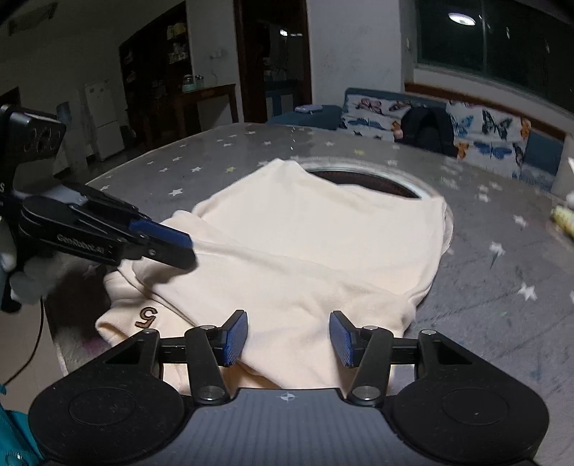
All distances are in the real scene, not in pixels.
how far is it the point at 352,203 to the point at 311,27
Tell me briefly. That's roughly 2267 millimetres.
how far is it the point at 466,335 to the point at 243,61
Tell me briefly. That's roughly 2952 millimetres.
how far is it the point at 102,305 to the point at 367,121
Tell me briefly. That's roughly 1846 millimetres.
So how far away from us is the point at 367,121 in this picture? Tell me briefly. Looks like 1619 millimetres.
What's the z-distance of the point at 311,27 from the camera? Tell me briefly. Looks like 1646 millimetres.
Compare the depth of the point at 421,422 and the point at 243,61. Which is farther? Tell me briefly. The point at 243,61 lies farther out.
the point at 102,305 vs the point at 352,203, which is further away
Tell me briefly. It's the point at 352,203.
